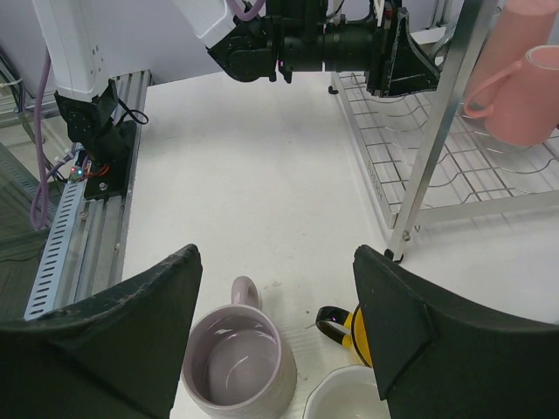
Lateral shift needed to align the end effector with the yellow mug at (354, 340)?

6.4 centimeters right

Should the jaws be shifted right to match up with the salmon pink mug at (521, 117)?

Yes

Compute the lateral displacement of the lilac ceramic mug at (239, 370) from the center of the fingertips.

4.2 centimeters left

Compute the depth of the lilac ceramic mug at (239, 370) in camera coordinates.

36.0 centimeters

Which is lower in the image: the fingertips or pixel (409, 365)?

Pixel (409, 365)

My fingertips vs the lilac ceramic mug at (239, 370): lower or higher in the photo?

Higher

